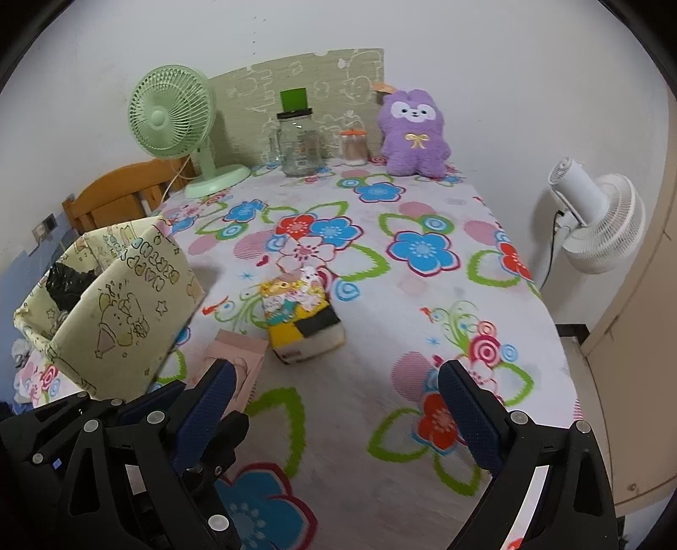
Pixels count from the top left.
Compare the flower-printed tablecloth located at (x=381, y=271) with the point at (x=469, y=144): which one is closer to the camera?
The flower-printed tablecloth located at (x=381, y=271) is in front.
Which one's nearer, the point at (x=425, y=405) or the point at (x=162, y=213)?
The point at (x=425, y=405), it seems.
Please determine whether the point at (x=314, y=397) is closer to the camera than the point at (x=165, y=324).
Yep
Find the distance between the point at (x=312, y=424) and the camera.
Depth: 149 mm.
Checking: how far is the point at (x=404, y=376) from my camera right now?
That's 168 mm.
